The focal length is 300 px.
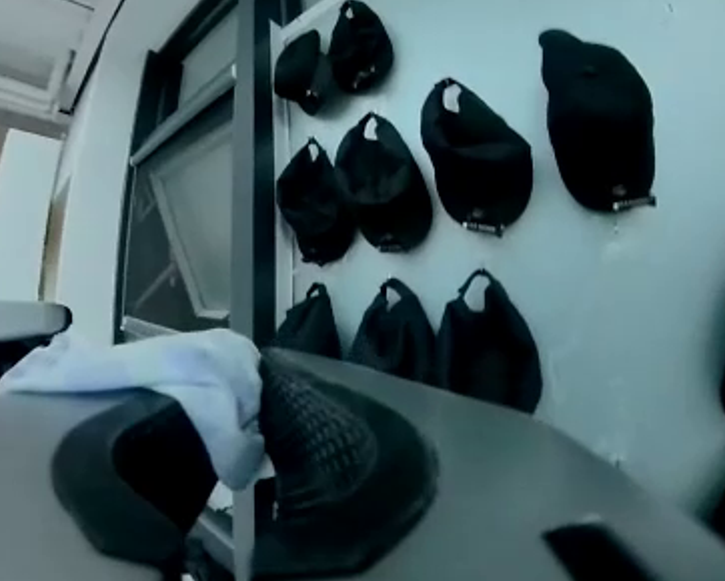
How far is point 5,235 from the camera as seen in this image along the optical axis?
0.632 metres

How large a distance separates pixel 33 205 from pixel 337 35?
1.335 m

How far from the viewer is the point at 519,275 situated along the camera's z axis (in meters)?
0.475

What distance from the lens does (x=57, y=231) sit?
852mm

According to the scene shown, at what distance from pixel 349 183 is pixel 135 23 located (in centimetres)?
160.7

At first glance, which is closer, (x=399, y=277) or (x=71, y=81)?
(x=399, y=277)

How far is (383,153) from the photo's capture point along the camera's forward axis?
498 millimetres

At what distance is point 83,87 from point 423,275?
2581mm

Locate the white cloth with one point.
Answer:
(165, 383)

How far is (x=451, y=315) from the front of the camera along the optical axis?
0.455 m

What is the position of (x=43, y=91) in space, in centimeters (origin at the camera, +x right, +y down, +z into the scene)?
(-206.6, -122.9, 94.6)

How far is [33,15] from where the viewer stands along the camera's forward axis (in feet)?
1.848

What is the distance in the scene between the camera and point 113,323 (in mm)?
1074

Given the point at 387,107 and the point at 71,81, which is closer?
the point at 387,107

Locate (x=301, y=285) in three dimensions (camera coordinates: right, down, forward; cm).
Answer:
(-13.1, -0.8, 67.0)

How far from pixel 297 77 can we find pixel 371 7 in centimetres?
26.5

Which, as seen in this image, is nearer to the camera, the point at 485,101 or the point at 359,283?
the point at 485,101

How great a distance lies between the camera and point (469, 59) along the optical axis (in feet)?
1.512
